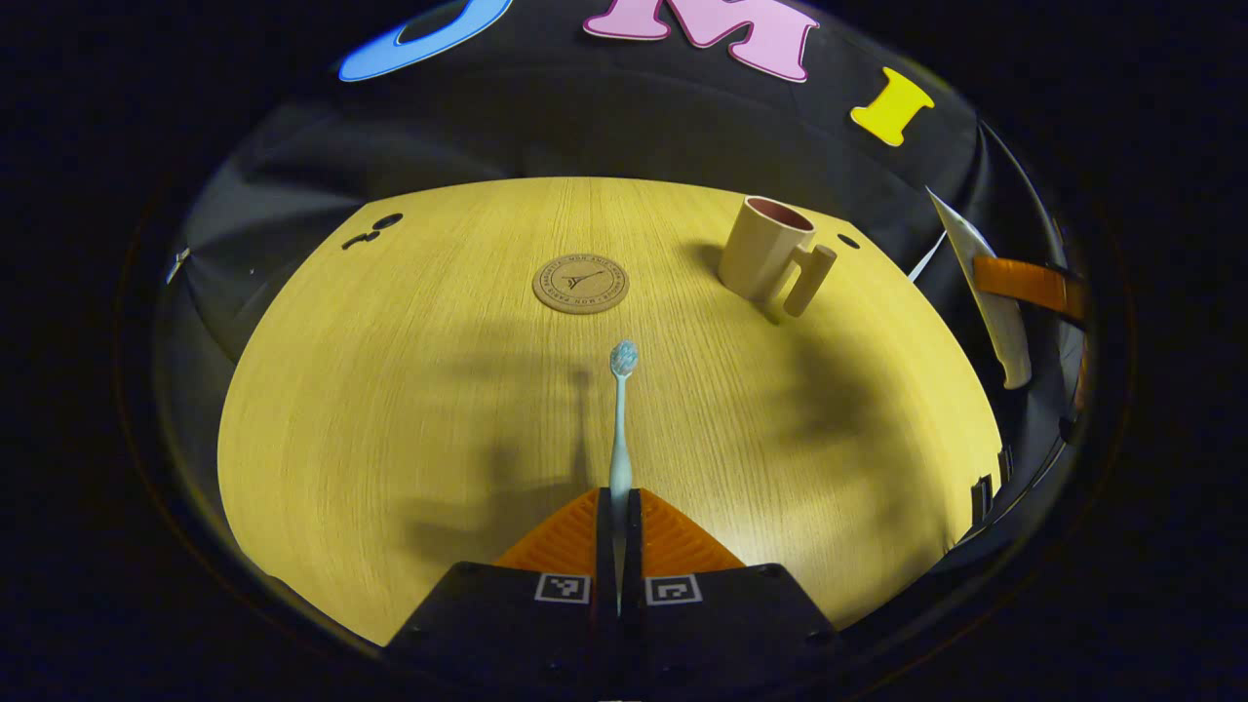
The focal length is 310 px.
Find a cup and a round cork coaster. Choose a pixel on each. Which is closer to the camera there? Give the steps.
Cup: at (768, 250), depth ~ 23.5 cm
Round cork coaster: at (582, 279), depth ~ 27.7 cm
Comparison: 23.5 < 27.7
Closer: cup
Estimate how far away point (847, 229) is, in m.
0.504
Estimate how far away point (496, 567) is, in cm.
6.5
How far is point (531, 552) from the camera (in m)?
0.083
